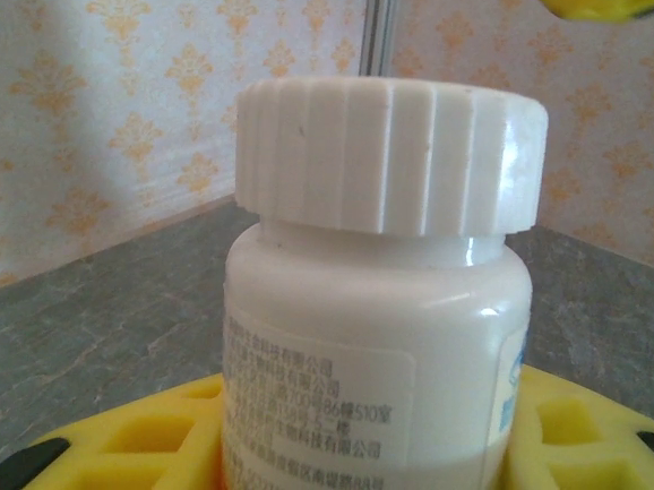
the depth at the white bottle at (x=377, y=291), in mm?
About 47 millimeters.
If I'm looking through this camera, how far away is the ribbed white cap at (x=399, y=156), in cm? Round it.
The camera is 4 centimeters from the ribbed white cap at (x=399, y=156).
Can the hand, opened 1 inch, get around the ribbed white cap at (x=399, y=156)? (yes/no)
Yes
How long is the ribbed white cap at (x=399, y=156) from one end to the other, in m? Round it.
Around 0.04 meters, longest side.
